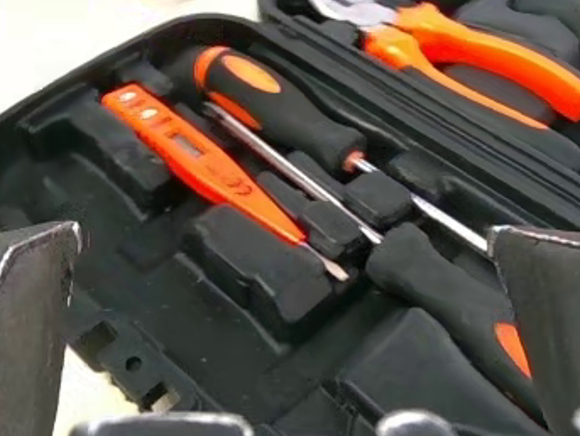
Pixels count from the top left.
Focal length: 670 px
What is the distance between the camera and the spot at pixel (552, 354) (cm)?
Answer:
Looks like 8.9 centimetres.
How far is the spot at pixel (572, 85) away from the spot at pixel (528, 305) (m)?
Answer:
Just about 0.194 metres.
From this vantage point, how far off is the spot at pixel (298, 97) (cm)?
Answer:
Roughly 26.1 centimetres.
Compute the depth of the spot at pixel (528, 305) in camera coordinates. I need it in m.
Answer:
Depth: 0.095 metres.
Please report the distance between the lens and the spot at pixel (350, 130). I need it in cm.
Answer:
The camera is 25.2 centimetres from the spot at pixel (350, 130).
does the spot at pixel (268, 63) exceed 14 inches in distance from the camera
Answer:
No
